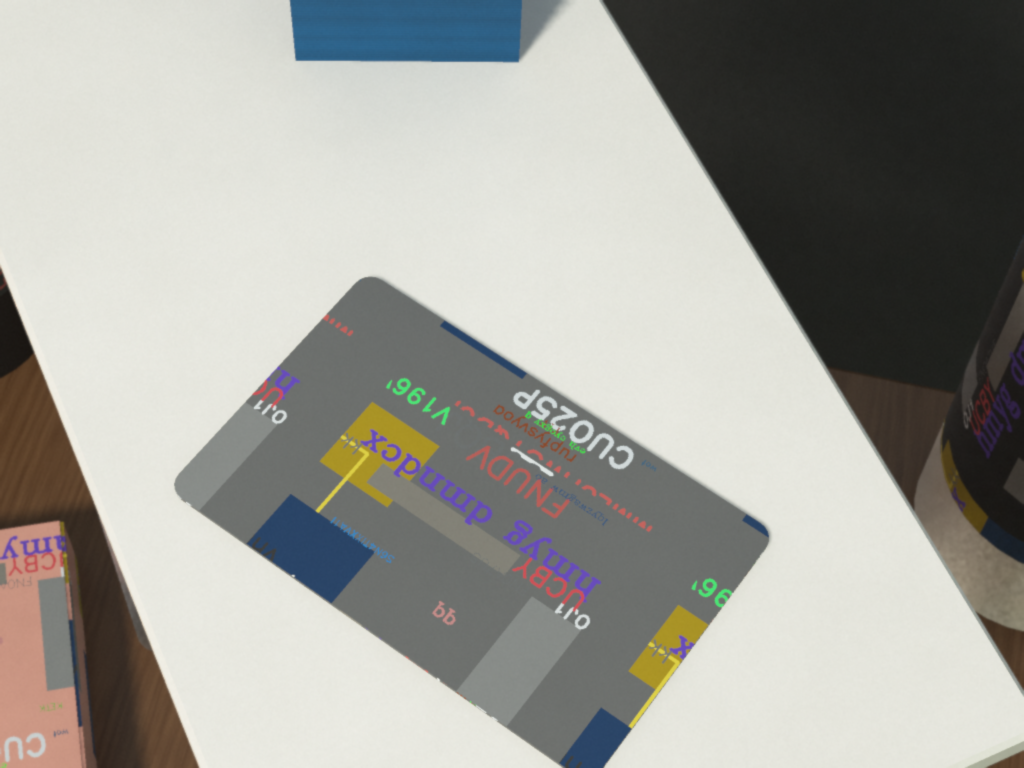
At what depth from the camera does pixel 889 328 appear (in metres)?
1.155

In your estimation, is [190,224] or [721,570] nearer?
[721,570]

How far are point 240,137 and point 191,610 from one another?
0.095 meters

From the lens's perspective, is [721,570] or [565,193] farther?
[565,193]

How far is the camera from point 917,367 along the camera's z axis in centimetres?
118.2

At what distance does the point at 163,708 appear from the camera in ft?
1.986

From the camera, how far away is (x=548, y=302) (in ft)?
1.199

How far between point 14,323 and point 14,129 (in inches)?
10.69

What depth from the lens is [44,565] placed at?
597 mm

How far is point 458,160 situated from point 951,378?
2.775 feet

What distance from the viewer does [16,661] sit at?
582 mm

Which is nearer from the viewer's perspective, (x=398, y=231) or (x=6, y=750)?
(x=398, y=231)

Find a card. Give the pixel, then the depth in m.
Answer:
(475, 522), 0.342 m

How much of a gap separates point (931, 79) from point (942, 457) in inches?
15.96

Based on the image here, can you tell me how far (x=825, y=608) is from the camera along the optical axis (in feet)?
1.107

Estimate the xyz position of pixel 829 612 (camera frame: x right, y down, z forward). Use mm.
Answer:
(52, 37, 337)

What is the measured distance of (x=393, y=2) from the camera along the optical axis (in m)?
0.377

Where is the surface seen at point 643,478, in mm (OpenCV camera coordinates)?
(22, 16, 347)
